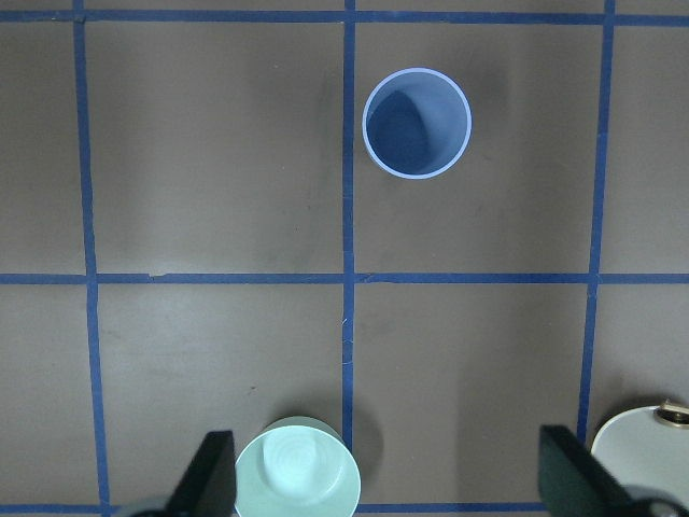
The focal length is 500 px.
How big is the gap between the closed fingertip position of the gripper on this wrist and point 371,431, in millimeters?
363

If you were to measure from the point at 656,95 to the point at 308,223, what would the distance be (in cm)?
34.5

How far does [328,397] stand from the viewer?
0.50 m

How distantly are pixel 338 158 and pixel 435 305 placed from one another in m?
0.17

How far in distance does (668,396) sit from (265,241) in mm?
433

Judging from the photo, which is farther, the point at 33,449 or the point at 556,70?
the point at 33,449

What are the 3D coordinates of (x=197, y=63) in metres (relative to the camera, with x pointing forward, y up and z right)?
(0.450, 0.178, -0.133)

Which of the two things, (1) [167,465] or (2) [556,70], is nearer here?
(2) [556,70]

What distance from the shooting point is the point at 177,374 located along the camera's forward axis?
49.2 cm

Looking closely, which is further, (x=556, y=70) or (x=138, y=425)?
(x=138, y=425)

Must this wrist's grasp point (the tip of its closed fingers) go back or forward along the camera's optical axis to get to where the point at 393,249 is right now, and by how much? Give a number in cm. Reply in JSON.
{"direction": "forward", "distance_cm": 31.9}

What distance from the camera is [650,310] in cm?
49.2

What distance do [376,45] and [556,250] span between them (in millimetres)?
256

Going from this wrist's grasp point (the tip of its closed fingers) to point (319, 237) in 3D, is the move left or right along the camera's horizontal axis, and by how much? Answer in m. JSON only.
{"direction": "left", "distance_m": 0.037}

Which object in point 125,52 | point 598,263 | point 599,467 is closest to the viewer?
point 599,467

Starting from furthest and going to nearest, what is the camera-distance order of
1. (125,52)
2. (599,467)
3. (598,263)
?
(598,263)
(125,52)
(599,467)

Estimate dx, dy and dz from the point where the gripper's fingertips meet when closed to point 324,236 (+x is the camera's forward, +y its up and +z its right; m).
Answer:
(0.316, 0.080, -0.032)

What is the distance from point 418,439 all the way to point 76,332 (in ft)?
1.16

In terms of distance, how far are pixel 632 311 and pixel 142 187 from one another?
487 millimetres

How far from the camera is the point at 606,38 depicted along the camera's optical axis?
1.490 ft

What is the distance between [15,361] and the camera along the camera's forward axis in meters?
0.49

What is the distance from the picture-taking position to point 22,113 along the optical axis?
1.487 ft

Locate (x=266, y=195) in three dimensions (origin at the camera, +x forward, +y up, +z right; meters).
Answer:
(0.469, 0.061, -0.074)

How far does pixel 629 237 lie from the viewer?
1.580ft

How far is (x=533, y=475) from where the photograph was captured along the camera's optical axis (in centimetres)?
51.4

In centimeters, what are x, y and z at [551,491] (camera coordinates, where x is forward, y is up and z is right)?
(13.7, -6.4, 5.7)

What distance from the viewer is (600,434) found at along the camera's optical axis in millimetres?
498
